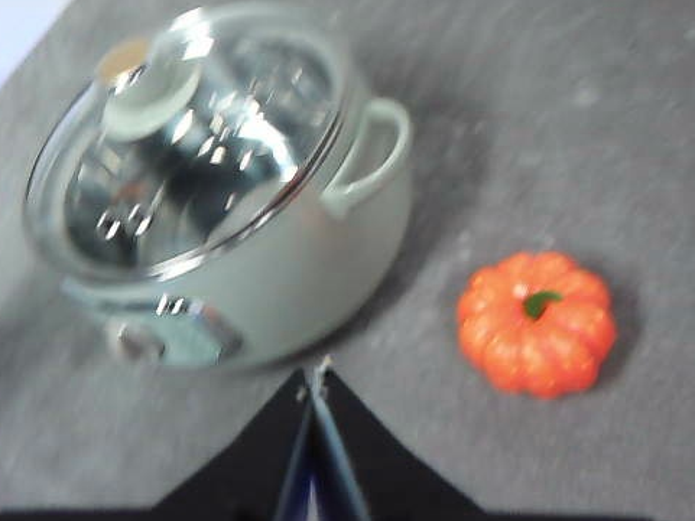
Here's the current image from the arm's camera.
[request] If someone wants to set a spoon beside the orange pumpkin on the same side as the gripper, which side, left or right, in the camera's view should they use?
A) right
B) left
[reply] B)
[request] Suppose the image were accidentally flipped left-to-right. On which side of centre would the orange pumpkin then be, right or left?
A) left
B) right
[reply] A)
